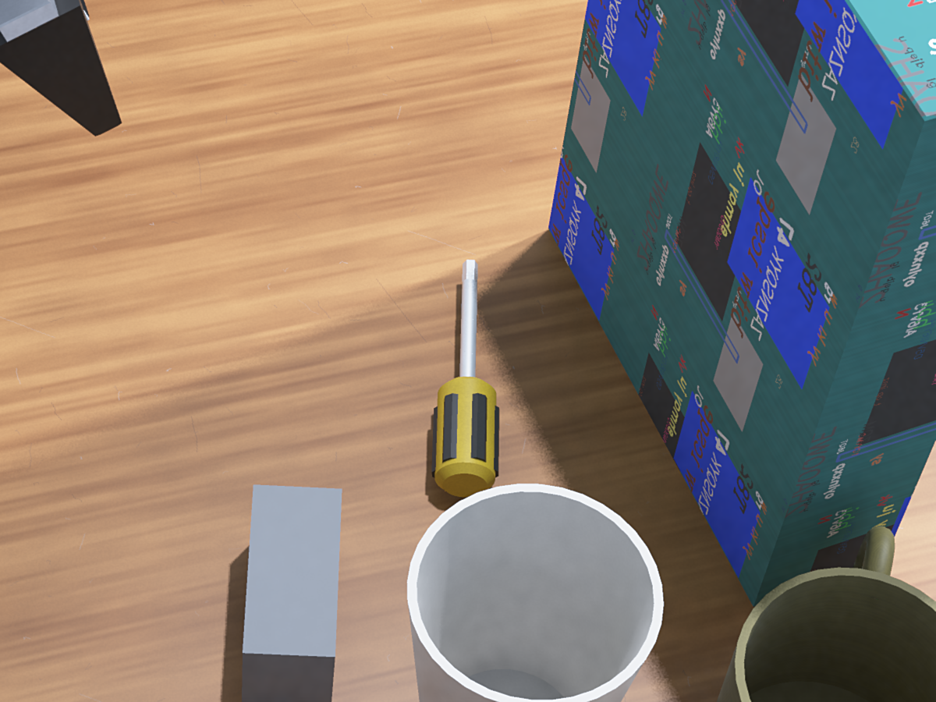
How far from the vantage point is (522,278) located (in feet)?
3.358

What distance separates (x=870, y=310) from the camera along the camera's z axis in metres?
0.793

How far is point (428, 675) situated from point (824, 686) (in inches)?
6.94

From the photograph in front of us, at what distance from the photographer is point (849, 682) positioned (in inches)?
36.13

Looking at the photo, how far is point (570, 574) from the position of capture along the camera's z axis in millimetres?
867

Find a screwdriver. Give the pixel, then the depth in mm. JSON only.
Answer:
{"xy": [466, 413], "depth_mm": 955}

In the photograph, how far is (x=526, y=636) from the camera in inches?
35.44

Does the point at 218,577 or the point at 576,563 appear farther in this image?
the point at 218,577

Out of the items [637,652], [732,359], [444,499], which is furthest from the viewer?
[444,499]

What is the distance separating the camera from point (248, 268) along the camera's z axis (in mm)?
1015

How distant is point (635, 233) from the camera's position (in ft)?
3.112

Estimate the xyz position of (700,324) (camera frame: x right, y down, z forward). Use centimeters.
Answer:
(8.4, -1.0, 91.3)

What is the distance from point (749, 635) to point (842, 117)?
185mm

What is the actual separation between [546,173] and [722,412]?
0.588 ft

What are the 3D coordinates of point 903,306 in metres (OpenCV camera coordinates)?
(0.138, -0.014, 0.799)

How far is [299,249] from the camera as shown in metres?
1.023

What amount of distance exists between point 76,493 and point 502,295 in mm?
191

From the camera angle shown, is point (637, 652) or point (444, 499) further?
point (444, 499)
